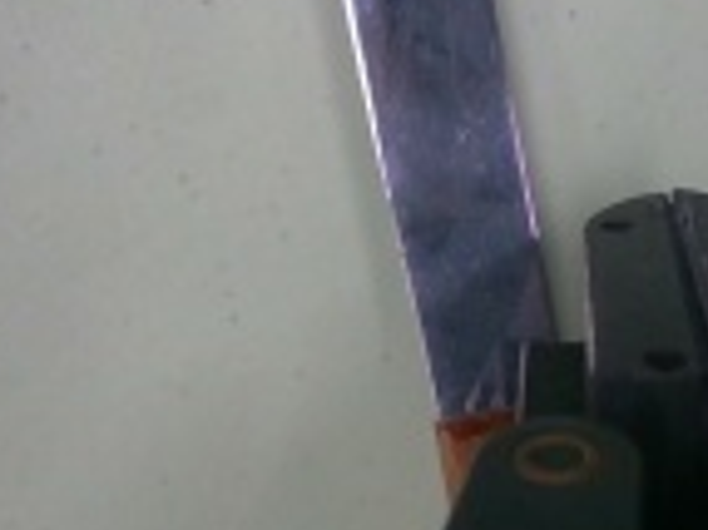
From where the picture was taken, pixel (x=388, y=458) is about 0.11m away.
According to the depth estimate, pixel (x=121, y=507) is 0.12m from the camera.
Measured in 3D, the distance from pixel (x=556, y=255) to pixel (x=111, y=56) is 0.05m.
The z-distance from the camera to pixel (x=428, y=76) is 0.10m.
